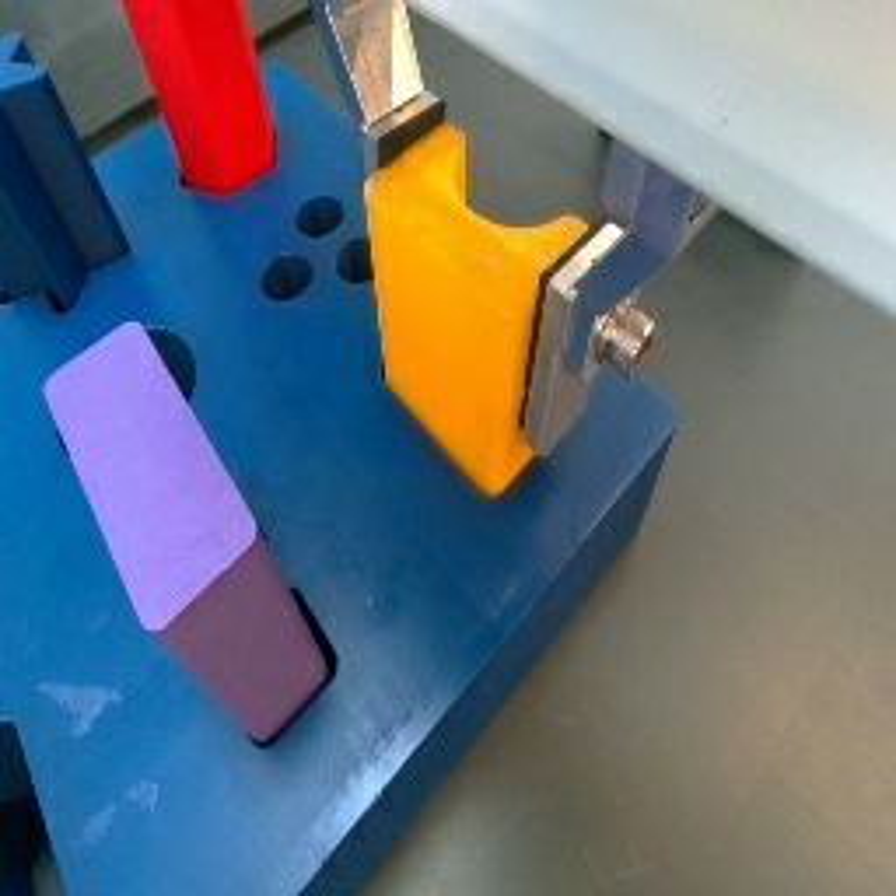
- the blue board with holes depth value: 14.0 cm
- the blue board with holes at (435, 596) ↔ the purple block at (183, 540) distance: 6.6 cm
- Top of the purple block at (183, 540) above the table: 10.0 cm
